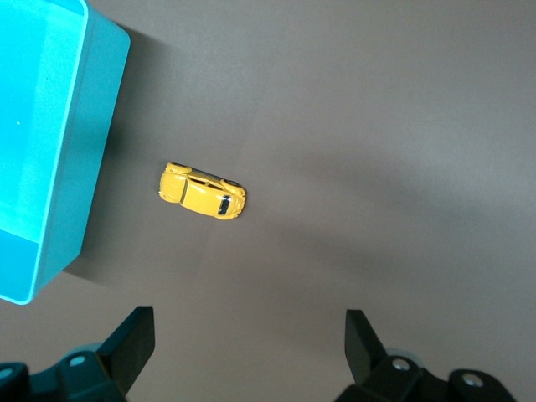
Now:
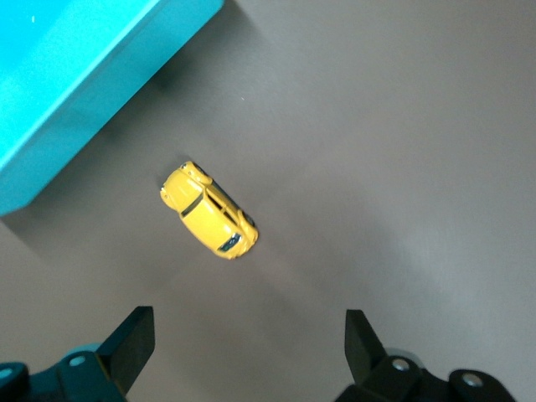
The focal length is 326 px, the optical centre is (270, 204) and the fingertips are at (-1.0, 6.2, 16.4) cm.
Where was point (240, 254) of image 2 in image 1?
[239, 210]
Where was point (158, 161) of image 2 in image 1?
[148, 174]
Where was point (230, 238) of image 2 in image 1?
[222, 201]
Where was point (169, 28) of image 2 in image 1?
[100, 80]
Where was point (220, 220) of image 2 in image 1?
[208, 192]
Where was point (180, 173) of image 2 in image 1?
[166, 174]
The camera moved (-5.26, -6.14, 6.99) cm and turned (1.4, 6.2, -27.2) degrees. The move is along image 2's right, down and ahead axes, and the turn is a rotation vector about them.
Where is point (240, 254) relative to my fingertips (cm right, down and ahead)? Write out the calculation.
Same point in image 1: (239, 210)
Lens distortion: small
Without the rotation = (239, 210) rotated by (-1.4, -6.2, 27.2) degrees = (203, 194)
Parallax in y = 194 - 254 = -60 px
Pixels from centre = 194 - 204 = -10 px
Depth = (focal length × move down - pixels from centre × move ahead) / parallax = (326 × (-6.14) - (-10) × 6.99) / (-60) = (-2001.64 - (-69.9)) / (-60) = -1931.74 / (-60) = 32.2 cm
Right of the camera = (x - centre x) × depth / focal length = (240 - 270) × 32.2 / 326 = -3.0 cm
Down from the camera = (y - centre y) × depth / focal length = (254 - 204) × 32.2 / 326 = 4.9 cm
Offset = (right, down, depth) - fingertips = (-3.0, 4.9, 32.2) - (-1.0, 6.2, 16.4) = (-2.0, -1.3, 15.8) cm
Between the fingers? no
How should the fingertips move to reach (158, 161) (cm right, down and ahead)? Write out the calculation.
Same point in image 1: (148, 174)
Lens distortion: small
Without the rotation = (148, 174) rotated by (-1.4, -6.2, 27.2) degrees = (135, 118)
Parallax in y = 118 - 161 = -43 px
Pixels from centre = 118 - 204 = -86 px
Depth = (focal length × move down - pixels from centre × move ahead) / parallax = (326 × (-6.14) - (-86) × 6.99) / (-43) = (-2001.64 - (-601.14)) / (-43) = -1400.5 / (-43) = 32.6 cm
Right of the camera = (x - centre x) × depth / focal length = (158 - 270) × 32.6 / 326 = -11.2 cm
Down from the camera = (y - centre y) × depth / focal length = (161 - 204) × 32.6 / 326 = -4.3 cm
Offset = (right, down, depth) - fingertips = (-11.2, -4.3, 32.6) - (-1.0, 6.2, 16.4) = (-10.2, -10.5, 16.2) cm
Between the fingers? no
